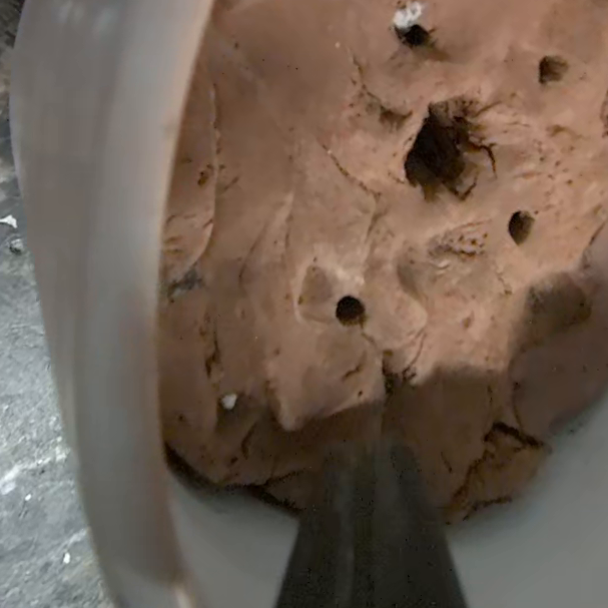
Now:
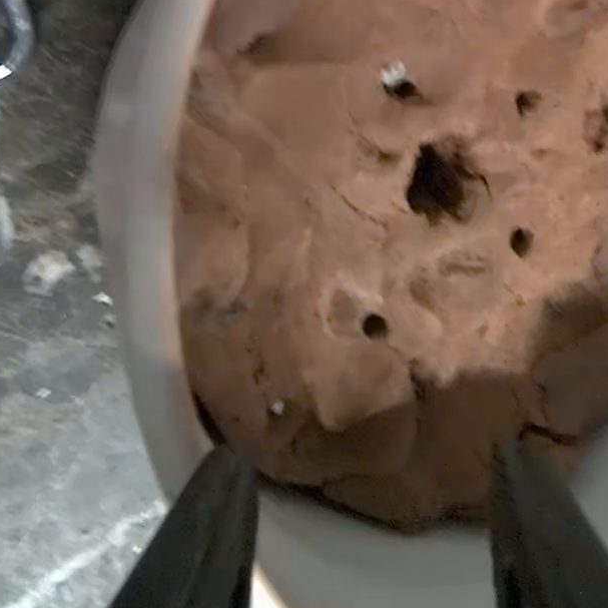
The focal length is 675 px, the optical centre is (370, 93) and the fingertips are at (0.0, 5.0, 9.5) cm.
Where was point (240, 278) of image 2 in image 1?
[200, 246]
